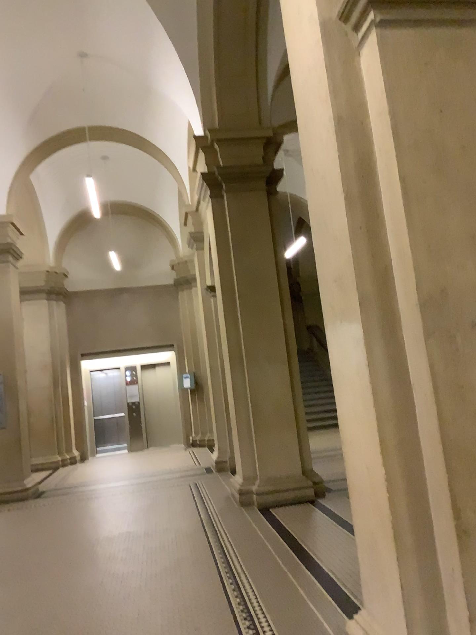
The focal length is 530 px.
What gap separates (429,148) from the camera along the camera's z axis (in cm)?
234

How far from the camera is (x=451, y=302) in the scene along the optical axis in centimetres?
218

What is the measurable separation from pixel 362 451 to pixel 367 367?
0.43 m

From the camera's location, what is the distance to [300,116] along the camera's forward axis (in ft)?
9.25

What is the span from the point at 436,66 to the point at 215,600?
3.57 m

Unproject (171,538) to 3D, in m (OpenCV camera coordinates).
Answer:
(-0.62, 2.13, 4.93)

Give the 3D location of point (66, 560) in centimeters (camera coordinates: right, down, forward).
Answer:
(-150, 220, 464)

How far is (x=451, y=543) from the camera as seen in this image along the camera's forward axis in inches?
84.6

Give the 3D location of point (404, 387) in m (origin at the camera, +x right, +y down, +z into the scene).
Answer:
(0.73, 0.33, 2.31)

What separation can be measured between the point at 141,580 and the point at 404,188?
140 inches

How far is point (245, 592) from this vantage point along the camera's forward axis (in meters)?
3.74

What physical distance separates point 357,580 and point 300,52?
3.15 meters

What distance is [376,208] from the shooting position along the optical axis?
2.46 metres

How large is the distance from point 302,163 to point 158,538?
378 cm

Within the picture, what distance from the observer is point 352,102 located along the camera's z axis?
2523 mm

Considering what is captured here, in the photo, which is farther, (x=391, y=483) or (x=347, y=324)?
(x=347, y=324)

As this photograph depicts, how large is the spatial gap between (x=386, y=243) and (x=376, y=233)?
0.07 m

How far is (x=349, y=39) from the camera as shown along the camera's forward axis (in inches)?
99.2

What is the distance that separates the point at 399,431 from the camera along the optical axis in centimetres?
231
